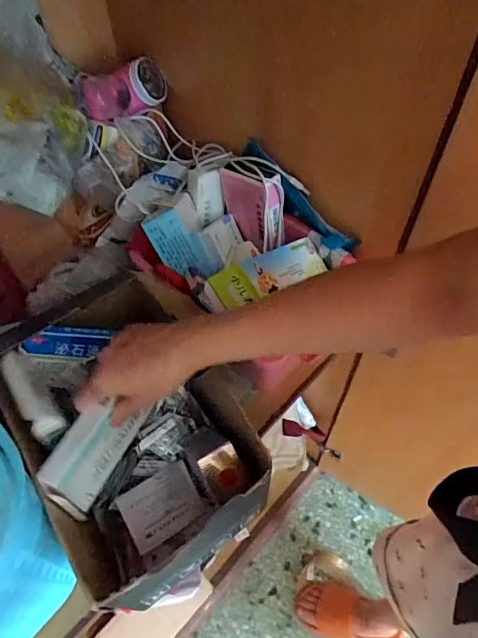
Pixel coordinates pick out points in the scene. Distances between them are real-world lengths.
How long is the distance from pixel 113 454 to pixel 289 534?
2.843 feet

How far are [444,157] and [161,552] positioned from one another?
1.613 ft

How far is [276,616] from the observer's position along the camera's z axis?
107.0 centimetres

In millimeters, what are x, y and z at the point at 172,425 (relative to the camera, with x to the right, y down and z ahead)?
(-79, 127, 544)

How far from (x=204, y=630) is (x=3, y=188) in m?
1.063

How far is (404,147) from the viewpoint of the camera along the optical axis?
1.729 feet

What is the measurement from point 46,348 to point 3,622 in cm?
25.0

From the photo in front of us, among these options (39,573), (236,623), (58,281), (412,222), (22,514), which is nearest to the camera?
(22,514)

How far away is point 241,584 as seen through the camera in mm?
1118

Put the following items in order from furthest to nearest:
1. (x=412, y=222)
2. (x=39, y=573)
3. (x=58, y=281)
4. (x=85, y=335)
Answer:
(x=58, y=281)
(x=85, y=335)
(x=412, y=222)
(x=39, y=573)

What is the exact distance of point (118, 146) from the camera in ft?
1.927

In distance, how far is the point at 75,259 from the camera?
0.612 metres

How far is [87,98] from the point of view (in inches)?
21.56

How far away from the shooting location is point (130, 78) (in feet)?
1.907

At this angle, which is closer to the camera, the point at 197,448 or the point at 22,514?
the point at 22,514

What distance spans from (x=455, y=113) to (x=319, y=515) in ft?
3.536

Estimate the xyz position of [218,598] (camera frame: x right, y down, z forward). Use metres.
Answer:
(-0.048, 0.676, 1.102)

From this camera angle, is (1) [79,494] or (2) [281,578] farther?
(2) [281,578]

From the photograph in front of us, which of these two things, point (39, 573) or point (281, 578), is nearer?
point (39, 573)

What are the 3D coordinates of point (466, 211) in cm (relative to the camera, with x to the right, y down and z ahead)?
(22.3, -10.6, 44.2)

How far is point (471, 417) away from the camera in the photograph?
63.7 cm

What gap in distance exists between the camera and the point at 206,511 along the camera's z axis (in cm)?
50.7

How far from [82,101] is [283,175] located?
0.832 feet
